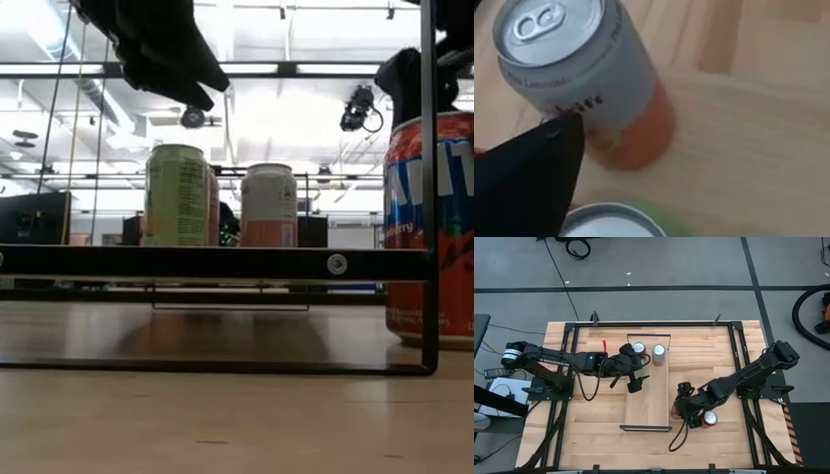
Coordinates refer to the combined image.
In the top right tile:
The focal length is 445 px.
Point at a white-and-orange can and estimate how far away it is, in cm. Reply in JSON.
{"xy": [581, 70], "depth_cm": 19.2}
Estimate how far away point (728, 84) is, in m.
0.30
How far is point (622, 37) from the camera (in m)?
0.20
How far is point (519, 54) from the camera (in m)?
0.19
